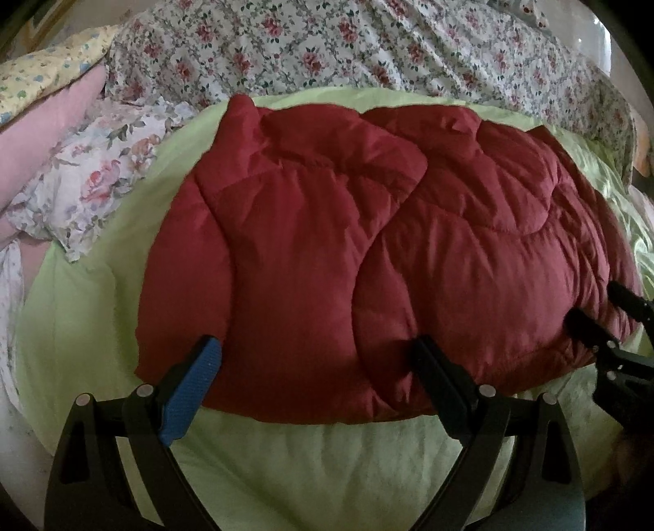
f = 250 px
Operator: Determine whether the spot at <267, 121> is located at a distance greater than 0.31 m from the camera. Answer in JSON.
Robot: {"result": false}
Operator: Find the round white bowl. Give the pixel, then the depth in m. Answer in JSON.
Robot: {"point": null, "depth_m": null}
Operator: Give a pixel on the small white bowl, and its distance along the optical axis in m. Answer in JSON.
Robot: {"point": null, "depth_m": null}
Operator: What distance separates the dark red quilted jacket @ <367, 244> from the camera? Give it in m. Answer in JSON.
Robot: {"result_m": 0.128}
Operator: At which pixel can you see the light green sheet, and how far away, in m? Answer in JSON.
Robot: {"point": [306, 456], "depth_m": 0.144}
